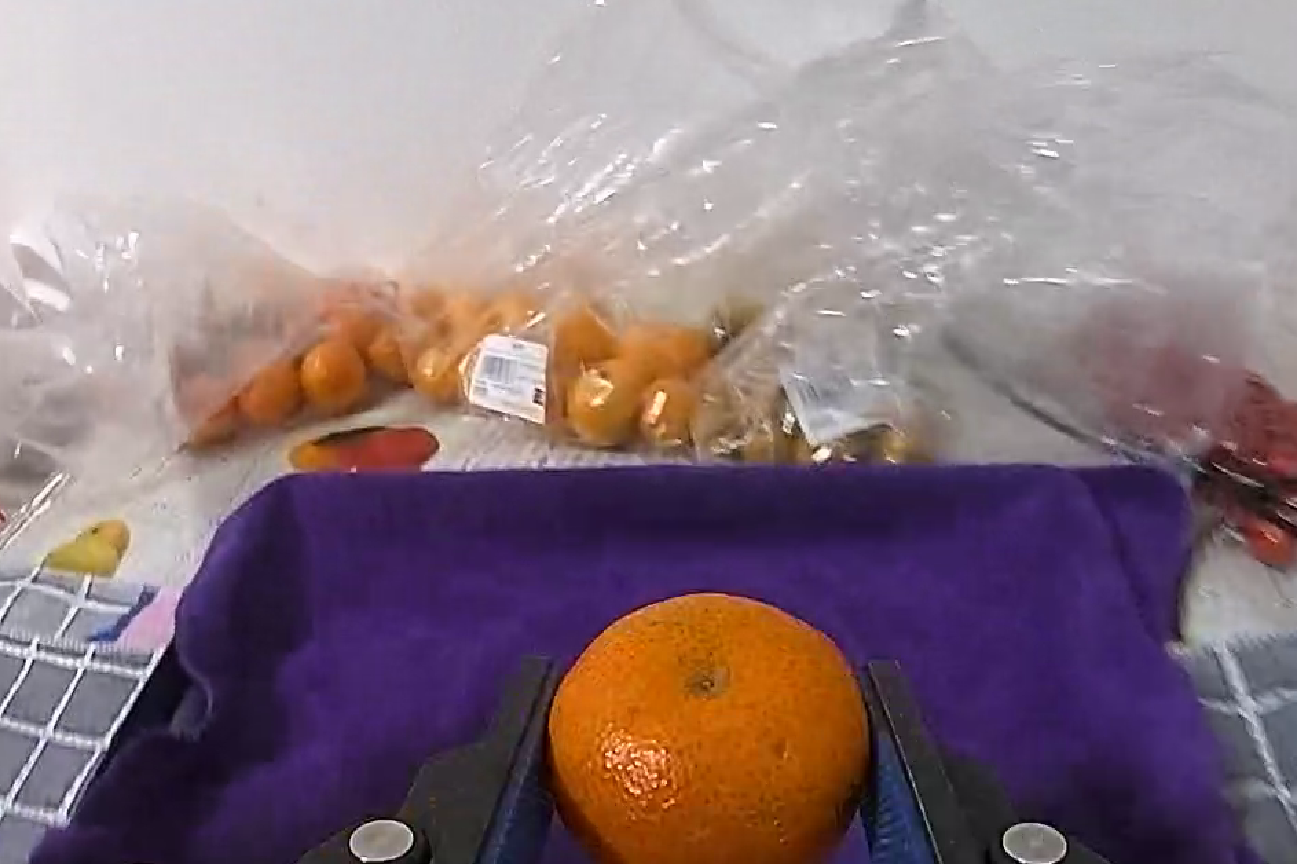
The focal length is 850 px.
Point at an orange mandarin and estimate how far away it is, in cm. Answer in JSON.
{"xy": [707, 746], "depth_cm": 9.1}
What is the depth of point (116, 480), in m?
0.404
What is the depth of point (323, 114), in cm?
44.7
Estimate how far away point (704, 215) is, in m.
0.385
